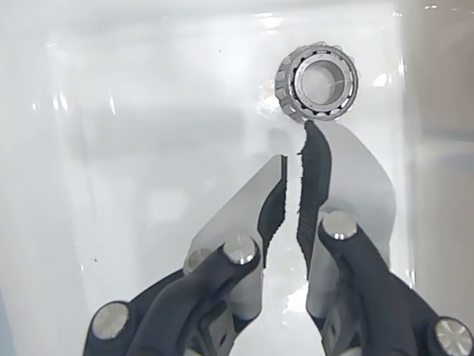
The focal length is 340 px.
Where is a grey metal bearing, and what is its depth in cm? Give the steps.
Position in the image: (314, 79)
Edge pixels: (274, 84), (357, 79)
Apparent size = sqrt((357 - 274)^2 + (84 - 79)^2) = 83 px
True size: about 3.9 cm
Distance from the camera = focal length * true size / apparent size = 340 * 3.9 / 83 = 16.0 cm
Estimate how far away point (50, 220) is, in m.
0.163
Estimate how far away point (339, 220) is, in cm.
9.1
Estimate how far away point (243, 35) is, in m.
0.161
